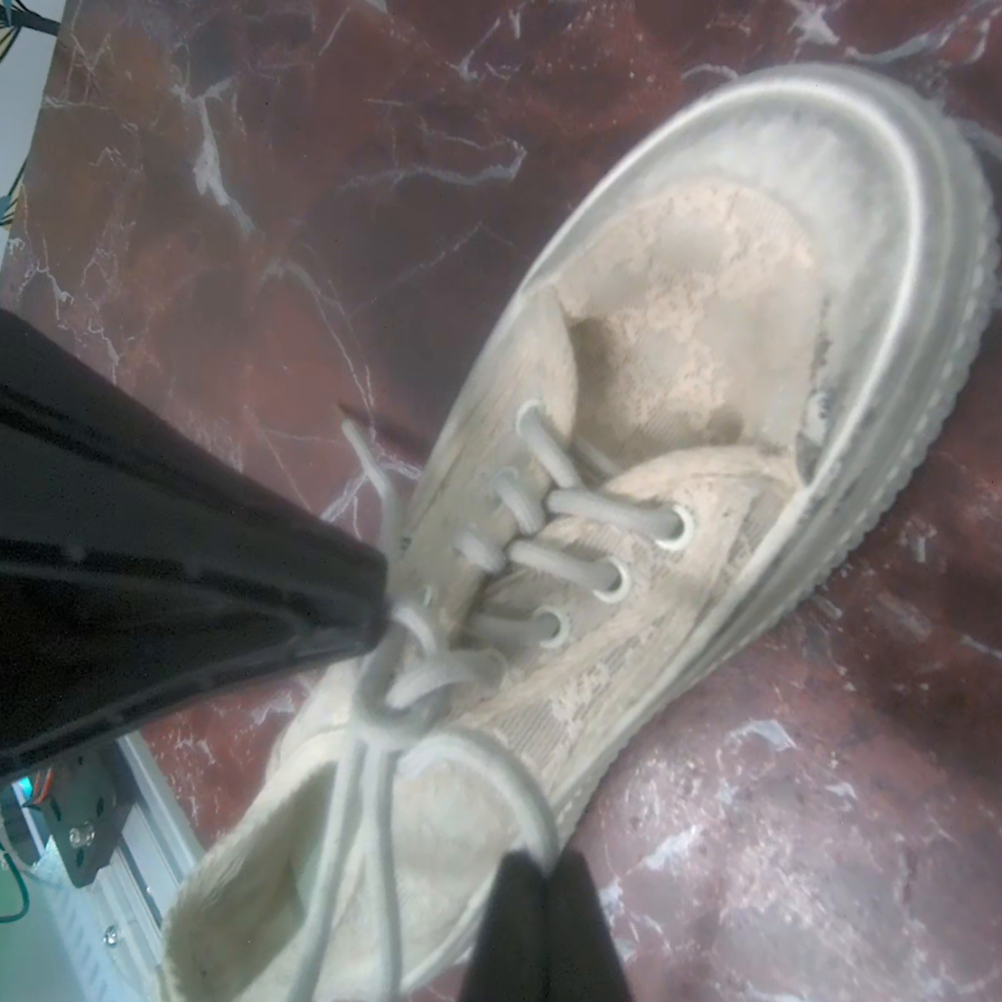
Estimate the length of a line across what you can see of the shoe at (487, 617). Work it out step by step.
Real size ≈ 22.7 cm
Edge pixels: (164, 960), (952, 126)
Apparent size = √((952 - 164)² + (960 - 126)²) = 1147 px
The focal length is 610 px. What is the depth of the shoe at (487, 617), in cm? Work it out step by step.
Distance = focal length × real size / apparent size = 610 × 22.7 / 1147 = 12.1 cm
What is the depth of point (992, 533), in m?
0.133
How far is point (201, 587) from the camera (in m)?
0.099
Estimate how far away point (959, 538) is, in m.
0.136
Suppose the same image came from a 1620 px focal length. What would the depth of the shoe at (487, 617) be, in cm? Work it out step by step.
Distance = focal length × real size / apparent size = 1620 × 22.7 / 1147 = 32.1 cm
